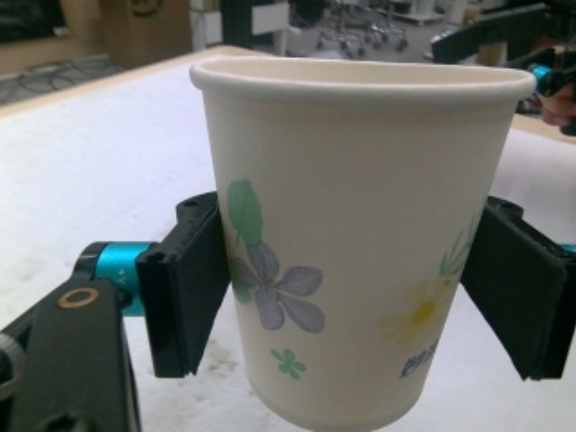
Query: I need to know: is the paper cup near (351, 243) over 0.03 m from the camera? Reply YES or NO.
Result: YES
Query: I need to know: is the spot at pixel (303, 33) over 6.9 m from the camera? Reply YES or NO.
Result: NO
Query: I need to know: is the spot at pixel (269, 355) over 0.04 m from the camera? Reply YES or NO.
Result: YES
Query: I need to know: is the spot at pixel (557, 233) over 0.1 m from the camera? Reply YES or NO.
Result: YES
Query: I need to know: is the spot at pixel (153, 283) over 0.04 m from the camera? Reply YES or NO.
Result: YES
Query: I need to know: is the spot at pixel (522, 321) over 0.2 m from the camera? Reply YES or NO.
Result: NO
